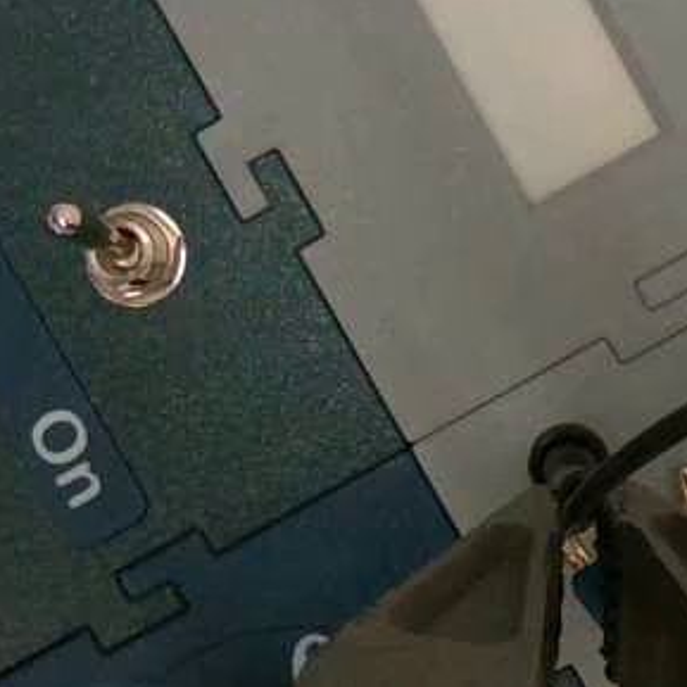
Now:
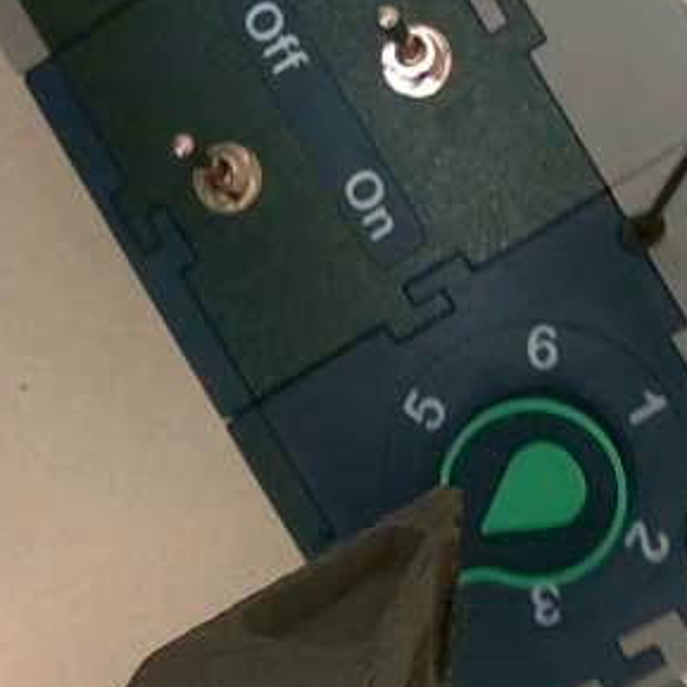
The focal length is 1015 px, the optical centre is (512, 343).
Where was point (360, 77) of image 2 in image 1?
[54, 274]
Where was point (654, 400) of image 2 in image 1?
out of view
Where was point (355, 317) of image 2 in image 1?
[44, 616]
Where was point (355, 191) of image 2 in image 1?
[45, 437]
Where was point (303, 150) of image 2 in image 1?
out of view
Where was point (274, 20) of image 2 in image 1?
out of view
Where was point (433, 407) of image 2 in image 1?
out of view
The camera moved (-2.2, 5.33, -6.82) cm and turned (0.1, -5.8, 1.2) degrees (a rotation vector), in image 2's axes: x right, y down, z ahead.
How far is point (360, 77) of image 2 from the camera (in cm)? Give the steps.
In image 1: (54, 274)
Lens distortion: small
With the camera's turn undone = (54, 274) rotated by (-0.1, 5.8, -1.2) degrees = (171, 287)
Disparity in y = 287 - 77 = 210 px
Pixels from centre = 287 - 343 = -56 px
Depth = (focal length * move down - pixels from centre * move ahead) / disparity = (1015 * 5.33 - (-56) * (-6.82)) / 210 = (5409.95 - 381.92) / 210 = 5028.03 / 210 = 23.9 cm
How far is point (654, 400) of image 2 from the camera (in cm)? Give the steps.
In image 1: out of view, so can't triangulate
Estimated depth ~ 23.8 cm
